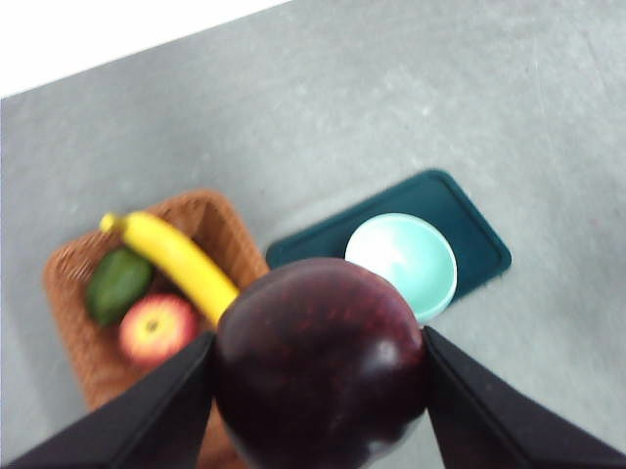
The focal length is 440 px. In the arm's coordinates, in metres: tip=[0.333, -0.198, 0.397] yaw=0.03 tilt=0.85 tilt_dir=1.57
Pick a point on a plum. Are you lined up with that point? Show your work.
Plum: pixel (320, 362)
Where the gripper would land if it went straight down: (324, 341)
Error right in the image ≈ -0.002 m
Error up in the image ≈ -0.011 m
Image right, in the arm's axes = (cos(yaw), sin(yaw)) = (cos(0.03), sin(0.03)) = (1.000, 0.030)
Image up, in the arm's axes = (-sin(yaw), cos(yaw)) = (-0.030, 1.000)
Move = error right · image right + error up · image up = -0.002 · (1.000, 0.030) + (-0.011) · (-0.030, 1.000) = (-0.002, -0.011) m
Goal = tip + move = (0.333, -0.198) + (-0.002, -0.011) = (0.331, -0.209) m
Length of the move = √((-0.002)² + (-0.011)²) = 0.011 m
Lined up (within 0.02 m)? 0.011 < 0.02, so yes
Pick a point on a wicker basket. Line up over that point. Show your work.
Wicker basket: pixel (92, 352)
Where the gripper would land if it went straight down: (324, 341)
Error right in the image ≈ -0.204 m
Error up in the image ≈ 0.071 m (as if seen from straight overhead; perspective puts the point's pixel below the landing spot)
Image right, in the arm's axes = (cos(yaw), sin(yaw)) = (cos(0.03), sin(0.03)) = (1.000, 0.030)
Image up, in the arm's axes = (-sin(yaw), cos(yaw)) = (-0.030, 1.000)
Move = error right · image right + error up · image up = -0.204 · (1.000, 0.030) + 0.071 · (-0.030, 1.000) = (-0.206, 0.065) m
Goal = tip + move = (0.333, -0.198) + (-0.206, 0.065) = (0.127, -0.133) m
Length of the move = √((-0.206)² + 0.065²) = 0.216 m
Lined up before the move (within 0.02 m)? 0.216 ≥ 0.02, so no
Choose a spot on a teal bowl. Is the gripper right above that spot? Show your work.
Teal bowl: pixel (402, 259)
Where the gripper would land if it went straight down: (324, 341)
Error right in the image ≈ 0.110 m
Error up in the image ≈ 0.193 m
Image right, in the arm's axes = (cos(yaw), sin(yaw)) = (cos(0.03), sin(0.03)) = (1.000, 0.030)
Image up, in the arm's axes = (-sin(yaw), cos(yaw)) = (-0.030, 1.000)
Move = error right · image right + error up · image up = 0.110 · (1.000, 0.030) + 0.193 · (-0.030, 1.000) = (0.104, 0.196) m
Goal = tip + move = (0.333, -0.198) + (0.104, 0.196) = (0.437, -0.002) m
Length of the move = √(0.104² + 0.196²) = 0.222 m
Lined up (within 0.02 m)? 0.222 ≥ 0.02, so no
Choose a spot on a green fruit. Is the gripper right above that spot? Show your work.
Green fruit: pixel (117, 283)
Where the gripper would land if it went straight down: (324, 341)
Error right in the image ≈ -0.189 m
Error up in the image ≈ 0.135 m
Image right, in the arm's axes = (cos(yaw), sin(yaw)) = (cos(0.03), sin(0.03)) = (1.000, 0.030)
Image up, in the arm's axes = (-sin(yaw), cos(yaw)) = (-0.030, 1.000)
Move = error right · image right + error up · image up = -0.189 · (1.000, 0.030) + 0.135 · (-0.030, 1.000) = (-0.193, 0.129) m
Goal = tip + move = (0.333, -0.198) + (-0.193, 0.129) = (0.140, -0.069) m
Length of the move = √((-0.193)² + 0.129²) = 0.232 m
Lined up (within 0.02 m)? 0.232 ≥ 0.02, so no
